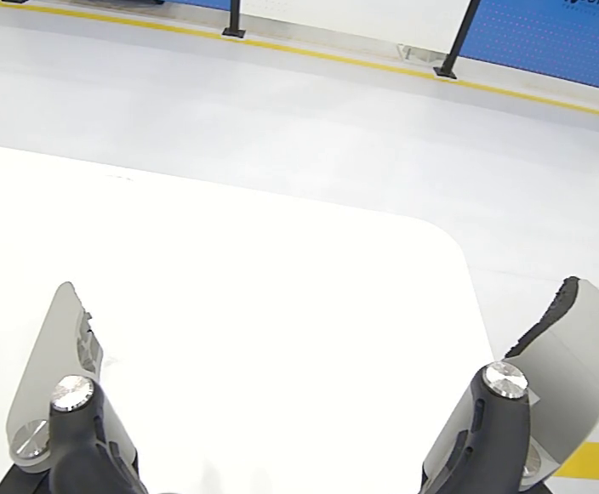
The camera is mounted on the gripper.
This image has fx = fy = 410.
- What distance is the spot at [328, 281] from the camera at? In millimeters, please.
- 359 millimeters
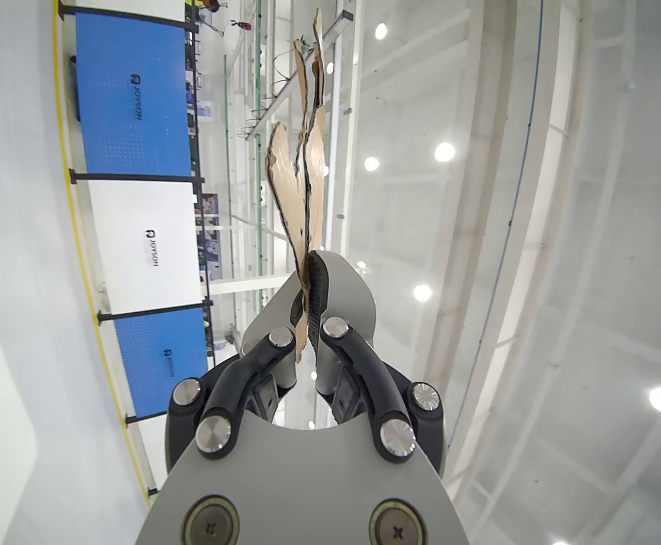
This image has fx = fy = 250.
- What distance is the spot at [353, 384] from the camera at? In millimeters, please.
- 76 millimeters
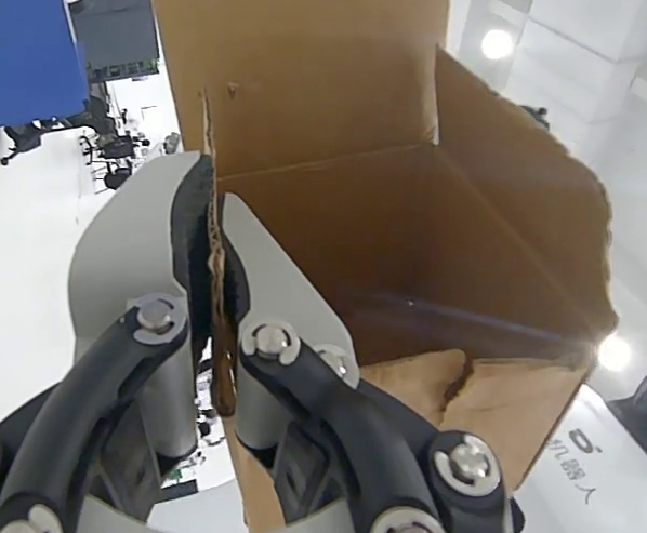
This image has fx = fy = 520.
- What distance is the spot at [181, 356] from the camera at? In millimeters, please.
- 86 millimeters
